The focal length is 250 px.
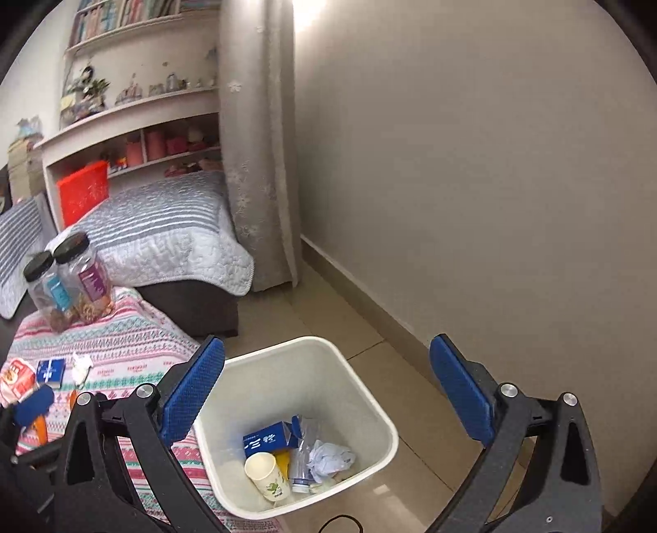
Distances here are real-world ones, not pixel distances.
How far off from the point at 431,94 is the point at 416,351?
59.8 centimetres

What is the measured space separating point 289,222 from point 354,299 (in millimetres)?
313

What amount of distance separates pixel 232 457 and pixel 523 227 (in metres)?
0.597

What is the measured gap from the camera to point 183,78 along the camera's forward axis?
89.2 cm

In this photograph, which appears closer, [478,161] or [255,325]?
[478,161]

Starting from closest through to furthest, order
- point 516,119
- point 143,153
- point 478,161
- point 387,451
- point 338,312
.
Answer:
point 387,451, point 516,119, point 478,161, point 338,312, point 143,153

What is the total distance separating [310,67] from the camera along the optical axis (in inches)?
25.31

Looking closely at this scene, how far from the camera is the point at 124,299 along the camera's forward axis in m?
0.401

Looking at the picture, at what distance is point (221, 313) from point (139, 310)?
25.2cm

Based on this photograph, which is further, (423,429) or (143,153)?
(143,153)

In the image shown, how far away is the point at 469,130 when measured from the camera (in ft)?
1.122

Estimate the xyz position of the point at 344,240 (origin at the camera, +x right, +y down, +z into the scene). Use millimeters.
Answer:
(48, -85, 783)

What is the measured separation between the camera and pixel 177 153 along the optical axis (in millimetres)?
1029

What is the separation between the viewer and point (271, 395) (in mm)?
383

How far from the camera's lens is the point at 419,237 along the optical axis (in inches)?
20.65

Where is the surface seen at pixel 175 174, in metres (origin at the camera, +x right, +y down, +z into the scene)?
(-0.803, -0.493, 1.088)

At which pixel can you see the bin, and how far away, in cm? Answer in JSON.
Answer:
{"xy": [372, 404], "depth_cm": 27.8}

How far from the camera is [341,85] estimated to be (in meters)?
0.568
